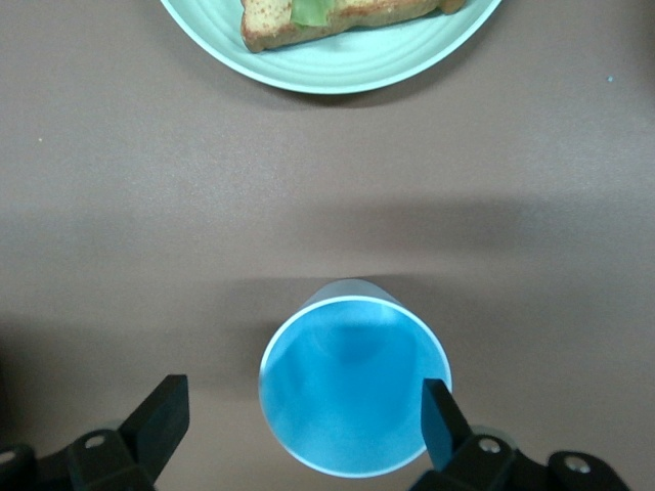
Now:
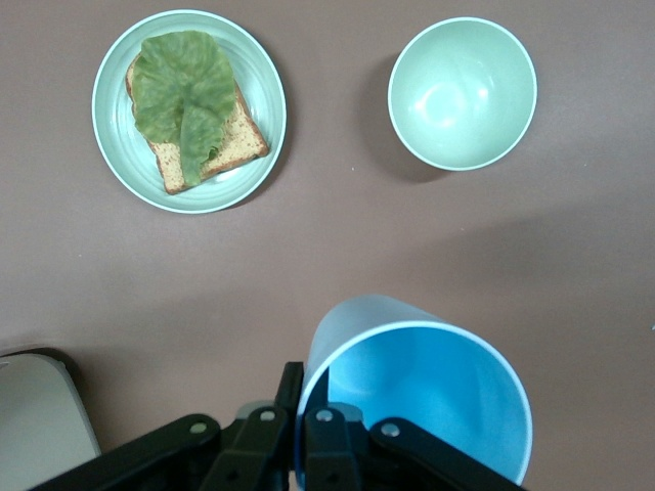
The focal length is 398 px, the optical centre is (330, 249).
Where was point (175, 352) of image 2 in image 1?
[184, 361]
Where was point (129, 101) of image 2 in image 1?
out of view
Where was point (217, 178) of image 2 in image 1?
[347, 40]
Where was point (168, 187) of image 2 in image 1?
[249, 26]
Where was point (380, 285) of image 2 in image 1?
[599, 313]
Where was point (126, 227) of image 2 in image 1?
[142, 104]
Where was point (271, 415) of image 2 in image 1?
on the gripper
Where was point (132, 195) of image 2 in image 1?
[168, 43]
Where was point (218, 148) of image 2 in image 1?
out of view
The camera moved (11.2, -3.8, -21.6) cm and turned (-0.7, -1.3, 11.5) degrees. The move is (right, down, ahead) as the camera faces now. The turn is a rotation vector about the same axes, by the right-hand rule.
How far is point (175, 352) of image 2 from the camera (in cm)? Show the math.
Same point in image 1: (184, 361)
Lens distortion: small
Corrected for the turn = (184, 361) rotated by (0.7, 1.3, -11.5) degrees = (219, 381)
Disparity in x = 219 − 175 = 44 px
Pixels from centre = 219 − 330 = -111 px
Depth = (focal length × move right − pixels from centre × move ahead) / disparity = (398 × 11.2 − (-111) × (-21.6)) / 44 = (4457.6 − 2397.6) / 44 = 2060 / 44 = 46.8 cm
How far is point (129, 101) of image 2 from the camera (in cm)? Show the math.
Same point in image 1: out of view, so can't triangulate
Depth ≈ 41.0 cm
